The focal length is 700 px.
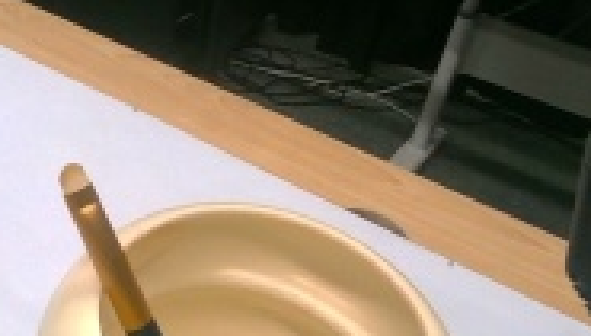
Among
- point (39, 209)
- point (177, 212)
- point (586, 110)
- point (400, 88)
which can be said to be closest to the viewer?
point (177, 212)

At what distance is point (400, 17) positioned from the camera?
2051 millimetres

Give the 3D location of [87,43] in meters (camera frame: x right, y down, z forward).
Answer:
(-0.160, -0.096, 0.515)

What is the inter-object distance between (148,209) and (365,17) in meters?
1.80

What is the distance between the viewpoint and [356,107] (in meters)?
1.99

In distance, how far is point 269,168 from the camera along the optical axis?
0.43 metres

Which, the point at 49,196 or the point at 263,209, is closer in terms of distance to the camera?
the point at 263,209

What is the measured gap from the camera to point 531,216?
1.70 m

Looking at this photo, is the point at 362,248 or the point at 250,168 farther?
the point at 250,168

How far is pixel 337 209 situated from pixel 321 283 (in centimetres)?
17.5

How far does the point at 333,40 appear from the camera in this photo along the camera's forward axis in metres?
2.15

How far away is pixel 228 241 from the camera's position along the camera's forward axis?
20.2cm

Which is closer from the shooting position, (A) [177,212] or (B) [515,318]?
(A) [177,212]

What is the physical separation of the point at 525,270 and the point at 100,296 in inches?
12.02

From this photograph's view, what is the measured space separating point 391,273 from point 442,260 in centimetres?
18.4

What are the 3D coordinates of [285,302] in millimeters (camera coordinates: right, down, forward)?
(-4, 40, 214)

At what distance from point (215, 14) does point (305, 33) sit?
1.971 feet

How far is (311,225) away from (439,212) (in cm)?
25.1

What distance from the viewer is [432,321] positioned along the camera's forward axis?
17.8 centimetres

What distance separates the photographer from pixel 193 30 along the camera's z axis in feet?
5.49

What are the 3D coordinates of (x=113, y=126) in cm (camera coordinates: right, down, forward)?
(-10.7, -2.4, 39.7)

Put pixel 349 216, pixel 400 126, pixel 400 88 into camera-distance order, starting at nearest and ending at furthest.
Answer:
1. pixel 349 216
2. pixel 400 126
3. pixel 400 88

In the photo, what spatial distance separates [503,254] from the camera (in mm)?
417
